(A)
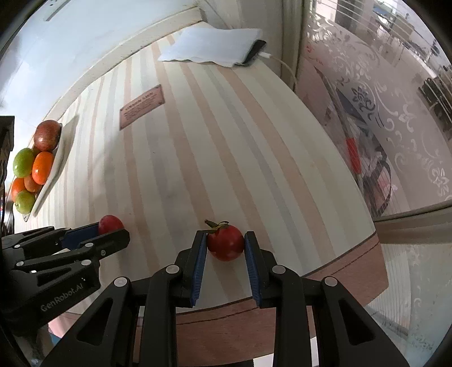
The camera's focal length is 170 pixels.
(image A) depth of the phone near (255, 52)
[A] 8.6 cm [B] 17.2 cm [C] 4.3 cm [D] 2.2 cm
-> B
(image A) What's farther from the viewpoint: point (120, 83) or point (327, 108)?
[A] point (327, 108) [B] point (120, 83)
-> A
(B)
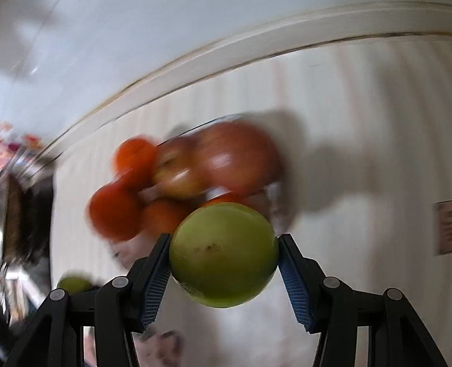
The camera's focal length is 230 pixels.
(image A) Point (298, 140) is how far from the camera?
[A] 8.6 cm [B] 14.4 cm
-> B
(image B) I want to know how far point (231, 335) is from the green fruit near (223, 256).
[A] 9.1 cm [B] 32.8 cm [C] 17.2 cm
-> C
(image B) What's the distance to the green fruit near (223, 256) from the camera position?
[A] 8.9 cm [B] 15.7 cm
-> A
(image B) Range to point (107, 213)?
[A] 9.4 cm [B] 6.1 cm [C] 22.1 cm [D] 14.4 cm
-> C
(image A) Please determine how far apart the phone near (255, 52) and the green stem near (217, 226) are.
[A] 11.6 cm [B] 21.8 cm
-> B
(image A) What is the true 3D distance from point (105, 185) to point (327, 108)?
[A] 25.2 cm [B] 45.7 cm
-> B
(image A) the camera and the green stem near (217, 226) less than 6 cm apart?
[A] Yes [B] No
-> B
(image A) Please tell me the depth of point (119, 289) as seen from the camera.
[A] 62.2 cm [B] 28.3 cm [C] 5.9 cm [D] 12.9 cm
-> C
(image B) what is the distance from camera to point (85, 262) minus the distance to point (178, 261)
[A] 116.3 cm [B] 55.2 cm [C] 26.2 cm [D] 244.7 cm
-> C
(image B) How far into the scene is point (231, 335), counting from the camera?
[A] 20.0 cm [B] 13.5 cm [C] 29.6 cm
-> A
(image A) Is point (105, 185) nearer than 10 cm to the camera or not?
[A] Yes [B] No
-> B
